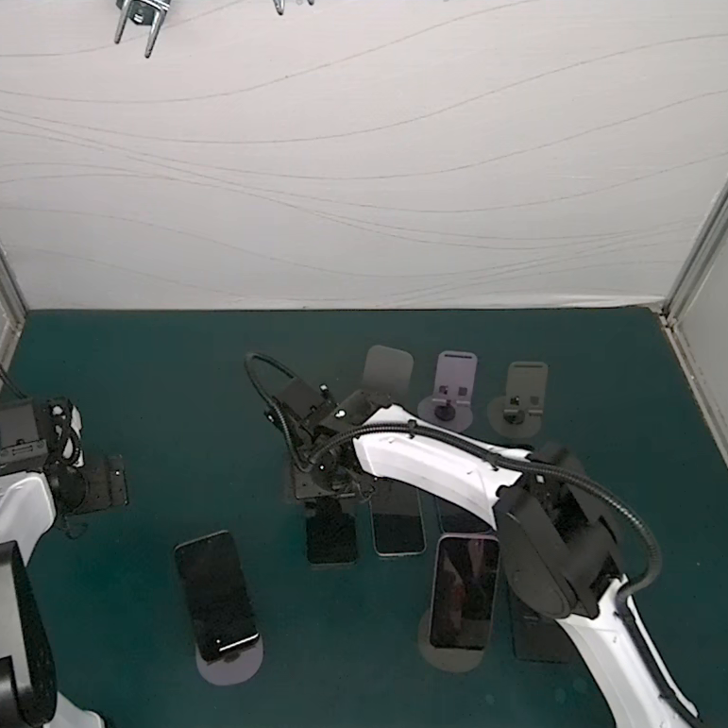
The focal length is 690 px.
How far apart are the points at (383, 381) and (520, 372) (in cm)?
20.5
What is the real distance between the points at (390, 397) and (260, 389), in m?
0.287
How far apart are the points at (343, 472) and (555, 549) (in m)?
0.236
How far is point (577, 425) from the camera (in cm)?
109.4
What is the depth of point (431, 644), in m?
0.811
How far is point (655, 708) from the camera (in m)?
0.632
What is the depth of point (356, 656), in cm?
85.3
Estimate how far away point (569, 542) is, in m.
0.600
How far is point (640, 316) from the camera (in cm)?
127.1
